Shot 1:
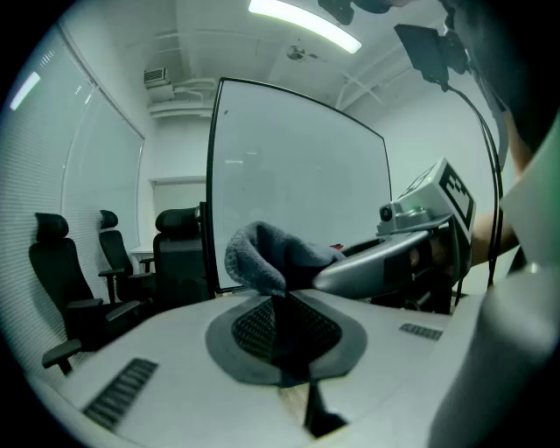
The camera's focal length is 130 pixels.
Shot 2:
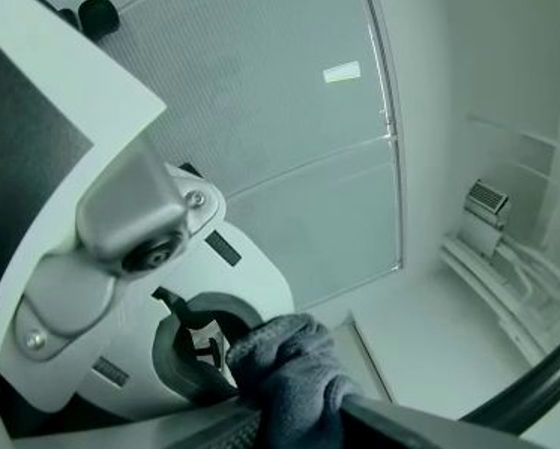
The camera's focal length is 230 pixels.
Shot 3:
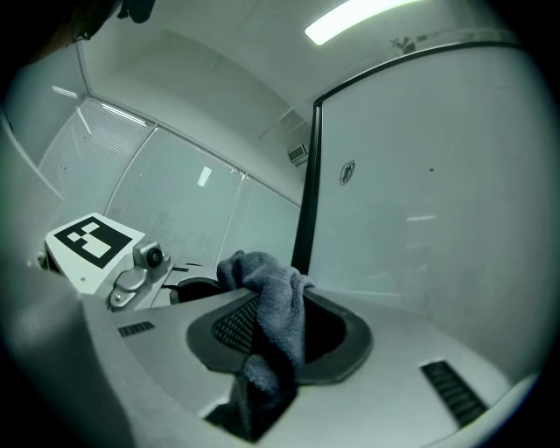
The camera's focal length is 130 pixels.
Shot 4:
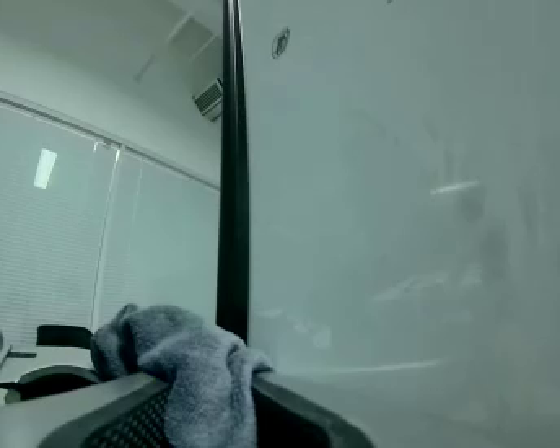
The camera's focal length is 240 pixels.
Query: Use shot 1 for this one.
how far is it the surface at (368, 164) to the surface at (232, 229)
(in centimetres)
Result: ~83.0 cm
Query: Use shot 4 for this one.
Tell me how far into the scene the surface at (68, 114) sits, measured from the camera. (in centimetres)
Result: ~103.5 cm
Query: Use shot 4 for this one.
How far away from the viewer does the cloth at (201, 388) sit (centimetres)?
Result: ~7.0 cm
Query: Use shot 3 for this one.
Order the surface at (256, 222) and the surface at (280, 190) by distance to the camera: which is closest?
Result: the surface at (256, 222)
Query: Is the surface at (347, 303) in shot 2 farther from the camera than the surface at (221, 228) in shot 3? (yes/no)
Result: yes
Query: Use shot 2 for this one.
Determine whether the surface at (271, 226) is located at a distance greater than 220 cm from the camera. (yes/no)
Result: no
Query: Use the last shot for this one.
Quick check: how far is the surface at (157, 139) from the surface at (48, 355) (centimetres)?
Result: ~176.7 cm
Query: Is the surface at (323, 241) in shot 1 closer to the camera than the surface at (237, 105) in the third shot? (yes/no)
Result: yes
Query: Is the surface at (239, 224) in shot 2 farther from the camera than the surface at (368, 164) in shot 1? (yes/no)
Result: yes
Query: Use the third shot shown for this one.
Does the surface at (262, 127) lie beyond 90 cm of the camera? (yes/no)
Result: yes
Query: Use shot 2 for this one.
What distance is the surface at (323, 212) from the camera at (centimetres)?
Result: ~145.3 cm
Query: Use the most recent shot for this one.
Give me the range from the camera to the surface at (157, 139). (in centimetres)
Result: ~154.1 cm
